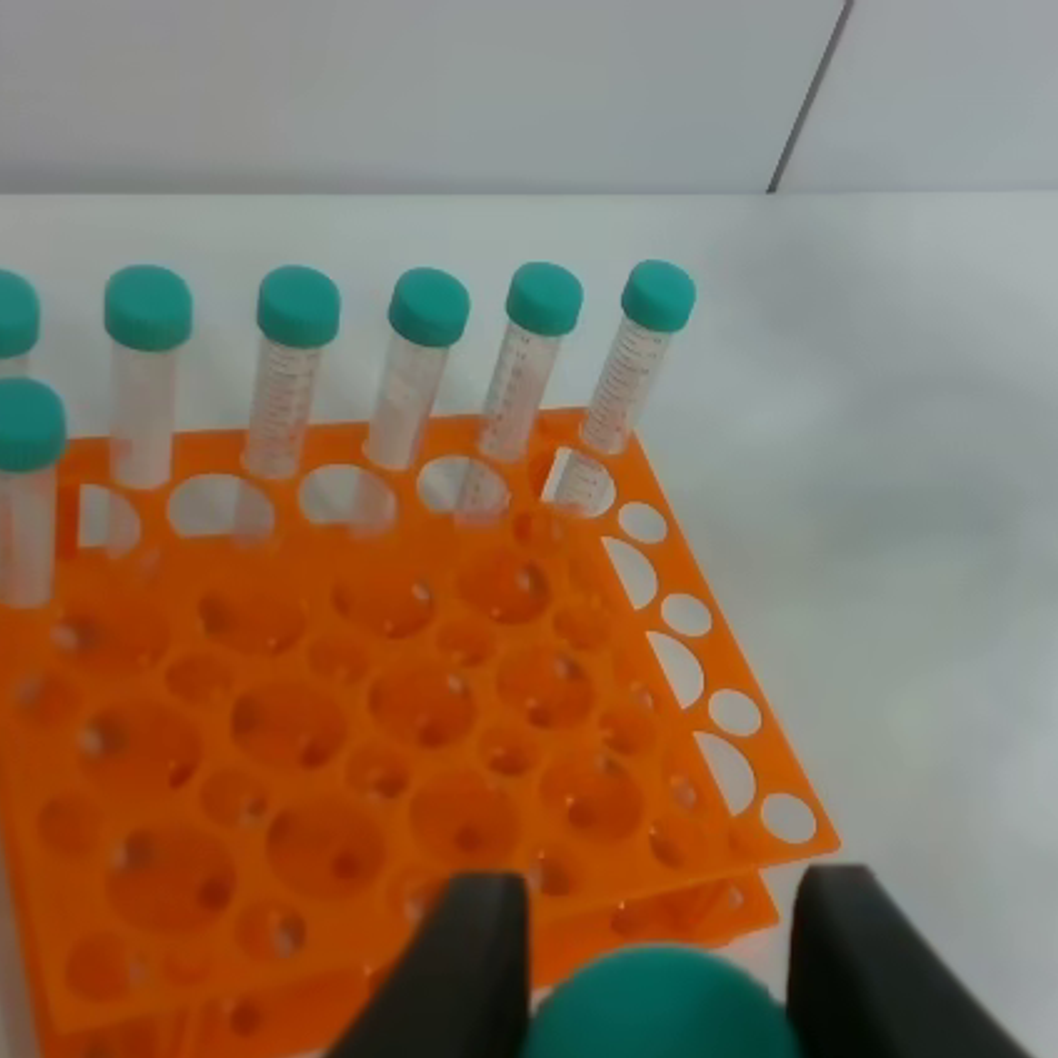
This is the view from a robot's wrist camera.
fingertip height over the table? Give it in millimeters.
Around 271 millimetres.
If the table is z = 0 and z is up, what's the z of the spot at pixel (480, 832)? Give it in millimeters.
Around 49 millimetres.
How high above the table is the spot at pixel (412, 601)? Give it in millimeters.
Around 42 millimetres.
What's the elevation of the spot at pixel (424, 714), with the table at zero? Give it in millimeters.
Around 50 millimetres.
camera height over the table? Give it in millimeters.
Around 379 millimetres.
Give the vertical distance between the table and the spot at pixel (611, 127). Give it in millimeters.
Around 32 millimetres.
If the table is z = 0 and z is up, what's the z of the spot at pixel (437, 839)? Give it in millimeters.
Around 52 millimetres.
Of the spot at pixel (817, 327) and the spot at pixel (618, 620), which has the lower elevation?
The spot at pixel (817, 327).
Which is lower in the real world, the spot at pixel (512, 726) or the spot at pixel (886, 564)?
The spot at pixel (886, 564).
